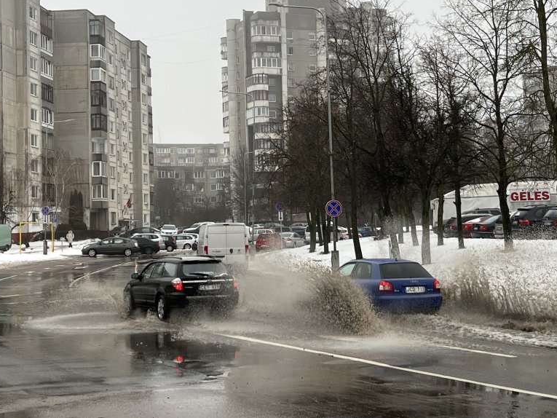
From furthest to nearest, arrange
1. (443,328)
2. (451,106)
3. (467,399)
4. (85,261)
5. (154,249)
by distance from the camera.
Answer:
(154,249) > (85,261) > (451,106) > (443,328) > (467,399)

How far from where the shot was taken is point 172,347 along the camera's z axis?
40.1 feet

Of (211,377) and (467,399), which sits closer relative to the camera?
(467,399)

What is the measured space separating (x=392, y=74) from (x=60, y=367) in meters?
20.0

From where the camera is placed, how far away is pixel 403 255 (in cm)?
3325

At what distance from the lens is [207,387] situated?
8688 mm

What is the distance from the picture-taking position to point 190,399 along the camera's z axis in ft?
26.2

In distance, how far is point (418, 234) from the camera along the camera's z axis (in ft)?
172

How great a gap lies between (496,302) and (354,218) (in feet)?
49.8

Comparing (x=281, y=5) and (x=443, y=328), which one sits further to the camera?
(x=281, y=5)

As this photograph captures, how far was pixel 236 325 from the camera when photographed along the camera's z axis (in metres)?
15.3

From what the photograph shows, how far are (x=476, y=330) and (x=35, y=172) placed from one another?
72.9 metres

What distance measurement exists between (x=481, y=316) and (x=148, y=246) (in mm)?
44370

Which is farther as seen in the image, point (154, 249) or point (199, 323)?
point (154, 249)

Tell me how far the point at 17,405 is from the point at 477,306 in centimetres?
1143

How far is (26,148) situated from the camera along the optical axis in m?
80.1

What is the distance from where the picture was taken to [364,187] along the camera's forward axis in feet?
113

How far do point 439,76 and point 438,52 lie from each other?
1078 millimetres

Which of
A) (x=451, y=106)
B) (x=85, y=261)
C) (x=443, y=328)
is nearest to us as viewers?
(x=443, y=328)

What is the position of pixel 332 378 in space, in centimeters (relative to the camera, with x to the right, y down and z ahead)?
(66, 207, 918)

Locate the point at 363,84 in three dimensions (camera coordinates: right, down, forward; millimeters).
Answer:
(3396, -4977, 29892)

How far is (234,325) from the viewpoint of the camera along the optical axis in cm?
1521

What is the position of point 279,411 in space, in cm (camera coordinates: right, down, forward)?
(1, 197, 732)
